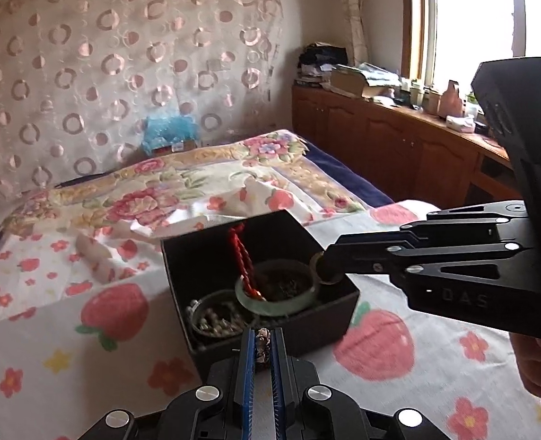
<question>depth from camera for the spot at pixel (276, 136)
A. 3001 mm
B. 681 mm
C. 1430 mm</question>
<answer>C</answer>
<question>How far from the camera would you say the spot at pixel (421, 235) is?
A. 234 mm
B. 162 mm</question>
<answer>B</answer>
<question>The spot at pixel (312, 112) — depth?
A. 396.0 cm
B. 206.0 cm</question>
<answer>B</answer>
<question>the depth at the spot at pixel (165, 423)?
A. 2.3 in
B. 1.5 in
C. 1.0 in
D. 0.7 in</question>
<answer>A</answer>
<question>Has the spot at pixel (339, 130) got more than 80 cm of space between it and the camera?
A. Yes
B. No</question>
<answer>A</answer>
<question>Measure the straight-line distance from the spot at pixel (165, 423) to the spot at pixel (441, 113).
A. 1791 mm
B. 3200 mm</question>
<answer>A</answer>
